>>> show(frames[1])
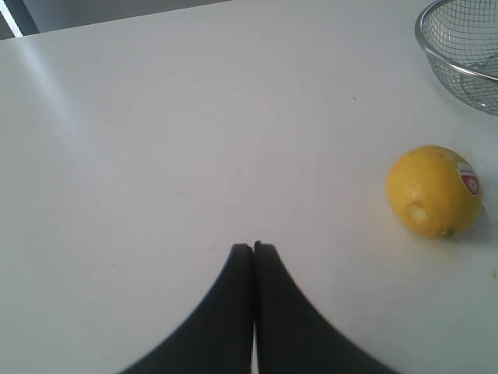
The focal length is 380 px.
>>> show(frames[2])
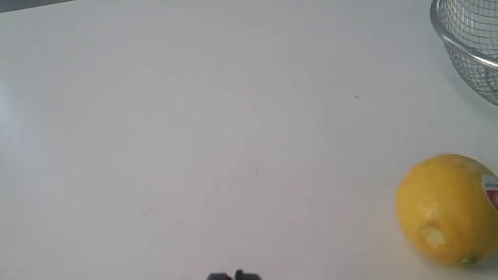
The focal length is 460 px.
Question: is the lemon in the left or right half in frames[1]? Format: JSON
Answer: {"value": "right"}

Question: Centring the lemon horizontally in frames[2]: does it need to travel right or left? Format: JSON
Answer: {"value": "left"}

